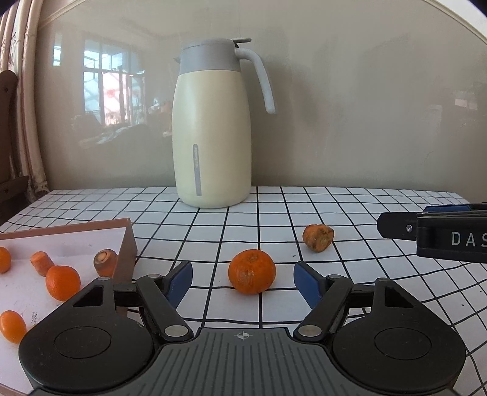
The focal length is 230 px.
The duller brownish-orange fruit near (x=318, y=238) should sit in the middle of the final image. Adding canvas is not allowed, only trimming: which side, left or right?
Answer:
Left
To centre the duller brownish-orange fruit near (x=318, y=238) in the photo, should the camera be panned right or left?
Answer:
Right
